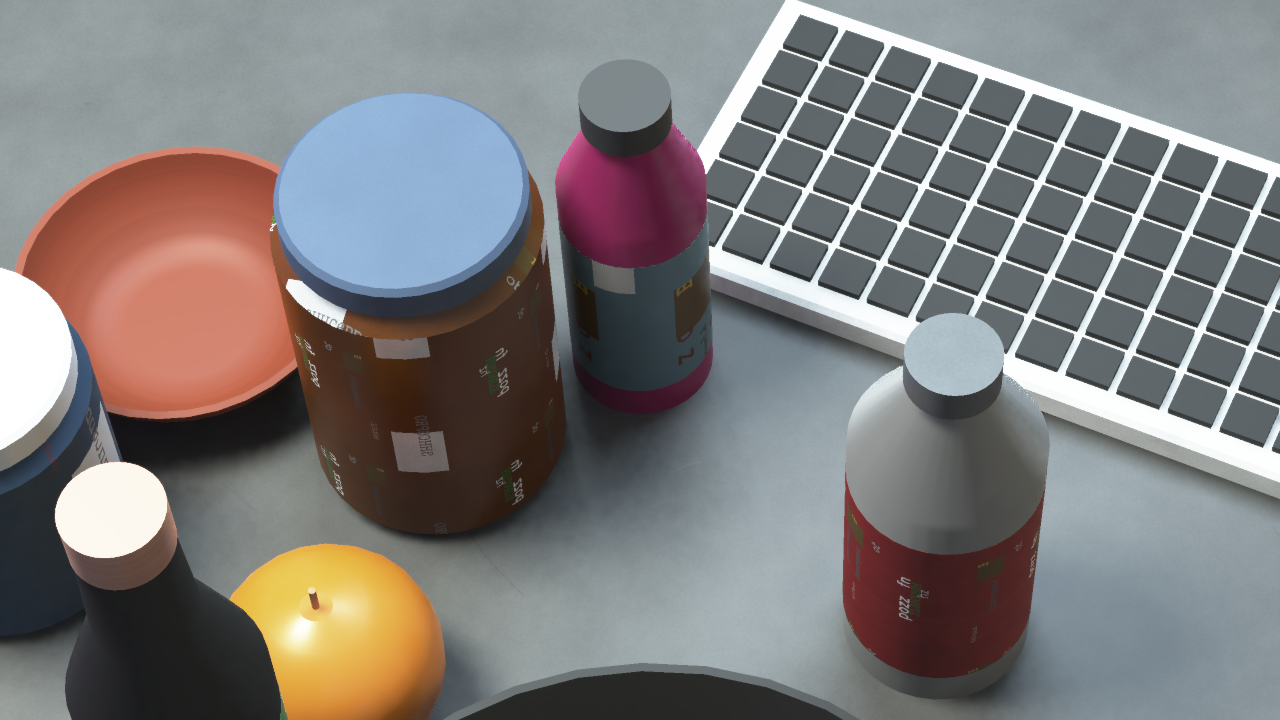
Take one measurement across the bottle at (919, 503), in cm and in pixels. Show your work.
Physical span ≈ 6.1 cm
Edges: (845, 495), (1041, 516)
Span in the image = √((1041 - 845)² + (516 - 495)²) = 197 px
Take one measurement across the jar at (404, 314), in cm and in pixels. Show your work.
Physical span ≈ 8.7 cm
Edges: (288, 327), (552, 298)
Span in the image = √((552 - 288)² + (327 - 298)²) = 266 px
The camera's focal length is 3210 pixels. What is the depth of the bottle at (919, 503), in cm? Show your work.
Depth = focal length · physical span / span in the image = 3210 · 6.1 / 197 = 99.4 cm
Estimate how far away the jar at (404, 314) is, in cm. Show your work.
Depth = focal length · physical span / span in the image = 3210 · 8.7 / 266 = 105.0 cm
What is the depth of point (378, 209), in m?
1.016
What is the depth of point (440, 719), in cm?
107.6
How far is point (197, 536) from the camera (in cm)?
112.1
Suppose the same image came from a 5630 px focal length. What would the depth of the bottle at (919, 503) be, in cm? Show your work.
Depth = focal length · physical span / span in the image = 5630 · 6.1 / 197 = 174.3 cm
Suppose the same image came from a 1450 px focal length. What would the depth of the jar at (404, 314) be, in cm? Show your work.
Depth = focal length · physical span / span in the image = 1450 · 8.7 / 266 = 47.4 cm
